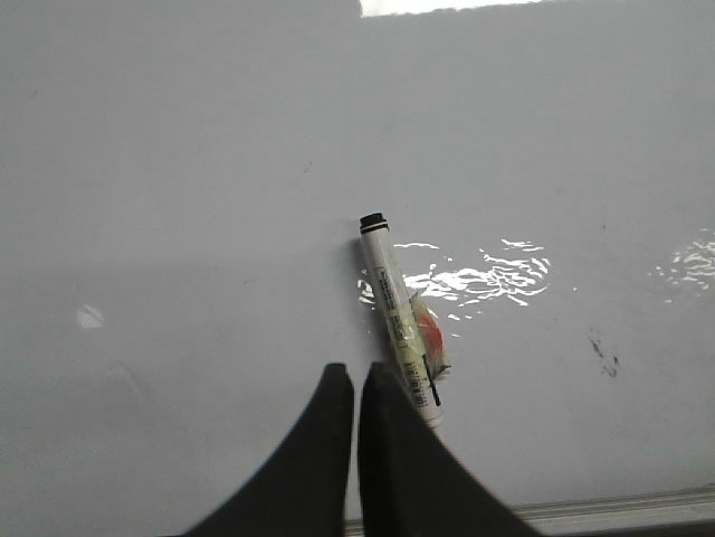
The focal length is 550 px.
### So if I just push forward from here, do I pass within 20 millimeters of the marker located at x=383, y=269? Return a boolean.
false

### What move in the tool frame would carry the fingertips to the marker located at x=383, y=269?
17 millimeters to the right, 44 millimeters down, 176 millimeters forward

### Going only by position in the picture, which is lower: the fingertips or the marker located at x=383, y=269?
the fingertips

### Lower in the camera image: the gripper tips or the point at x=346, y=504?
the point at x=346, y=504

